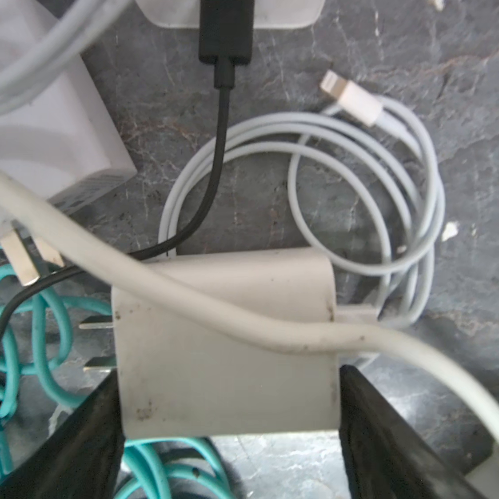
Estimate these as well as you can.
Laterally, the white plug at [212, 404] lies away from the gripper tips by 0.5 centimeters to the left.
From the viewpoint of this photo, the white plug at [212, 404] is 7.4 centimeters away.
